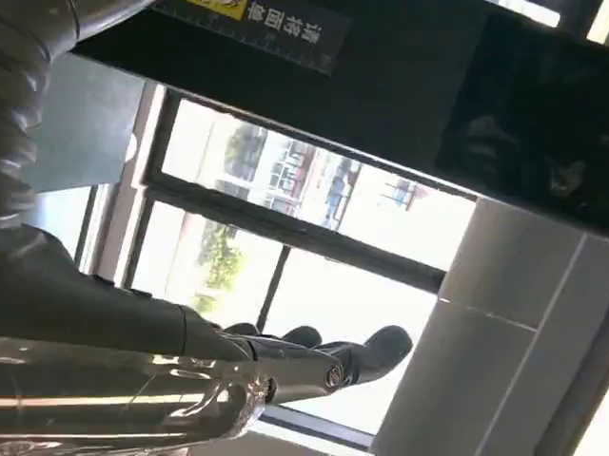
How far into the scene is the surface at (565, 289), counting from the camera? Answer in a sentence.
I'd say 2.58 m.
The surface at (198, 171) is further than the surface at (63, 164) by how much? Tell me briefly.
Something like 2.17 m.
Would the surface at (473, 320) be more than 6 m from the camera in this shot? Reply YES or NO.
NO
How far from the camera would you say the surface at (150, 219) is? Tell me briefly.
About 2.76 m.
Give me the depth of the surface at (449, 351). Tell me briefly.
Looks like 2.71 m.
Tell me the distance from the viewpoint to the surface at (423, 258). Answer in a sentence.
It's about 2.79 m away.
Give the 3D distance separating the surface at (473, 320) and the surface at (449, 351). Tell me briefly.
Approximately 0.26 m.
